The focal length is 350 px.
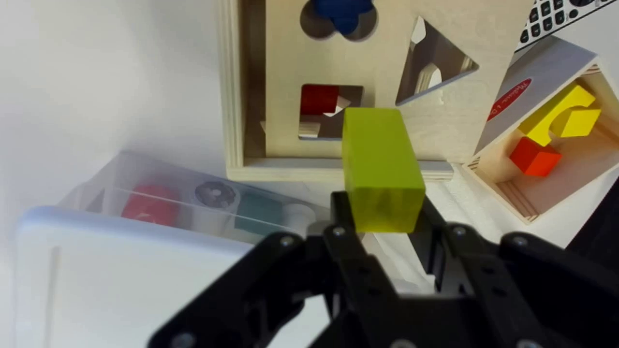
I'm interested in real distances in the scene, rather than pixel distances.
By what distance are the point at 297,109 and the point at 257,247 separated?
102 millimetres

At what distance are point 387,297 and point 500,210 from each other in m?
0.427

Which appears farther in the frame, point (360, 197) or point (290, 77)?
point (290, 77)

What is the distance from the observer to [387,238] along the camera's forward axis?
0.449 m

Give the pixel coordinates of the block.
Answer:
(379,150)

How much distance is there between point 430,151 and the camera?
22.5cm

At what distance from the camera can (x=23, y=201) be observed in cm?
37.3

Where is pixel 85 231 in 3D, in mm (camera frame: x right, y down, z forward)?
(-158, 39, 248)

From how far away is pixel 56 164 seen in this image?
352 mm

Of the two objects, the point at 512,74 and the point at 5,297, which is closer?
the point at 512,74

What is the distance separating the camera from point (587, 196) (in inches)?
18.04

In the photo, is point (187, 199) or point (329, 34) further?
point (187, 199)

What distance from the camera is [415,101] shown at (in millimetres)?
203

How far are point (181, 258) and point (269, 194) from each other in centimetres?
14.4

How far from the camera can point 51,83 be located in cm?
30.6

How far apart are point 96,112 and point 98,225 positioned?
128 millimetres

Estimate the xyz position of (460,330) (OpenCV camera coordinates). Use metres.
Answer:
(0.035, 0.037, 0.084)

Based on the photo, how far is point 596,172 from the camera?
0.358 metres
